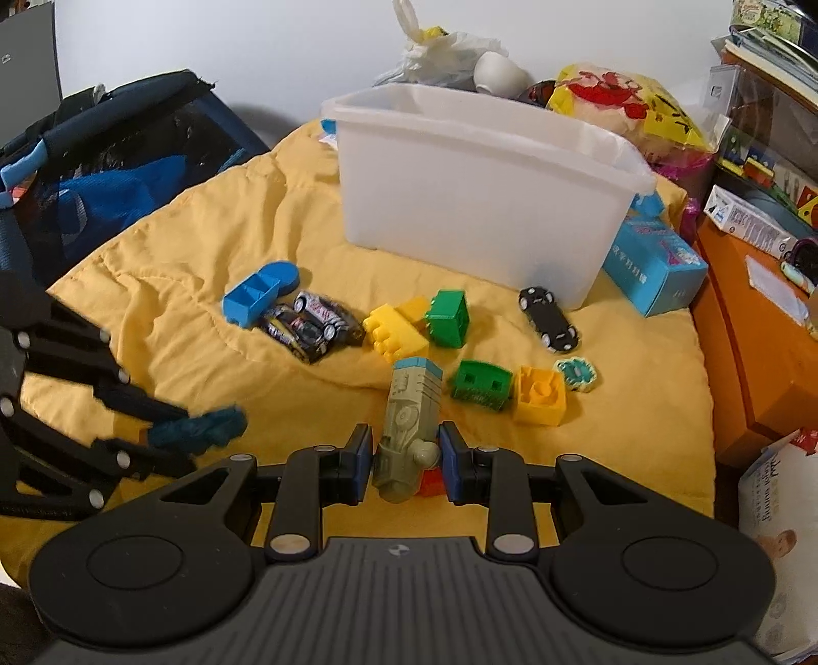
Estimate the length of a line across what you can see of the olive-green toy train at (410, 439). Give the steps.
Physical size ≈ 5.5 cm
Edge pixels: (398, 503), (427, 359)
Size in pixels = √((427 - 398)² + (503 - 359)²) = 147 px
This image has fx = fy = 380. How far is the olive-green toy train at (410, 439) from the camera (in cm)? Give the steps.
Depth = focal length · physical size / size in pixels = 380 · 5.5 / 147 = 14.2 cm
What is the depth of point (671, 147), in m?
0.362
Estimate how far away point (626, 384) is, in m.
0.251
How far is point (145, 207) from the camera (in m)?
0.529
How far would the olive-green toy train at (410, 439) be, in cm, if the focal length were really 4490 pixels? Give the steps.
Depth = focal length · physical size / size in pixels = 4490 · 5.5 / 147 = 168.0 cm
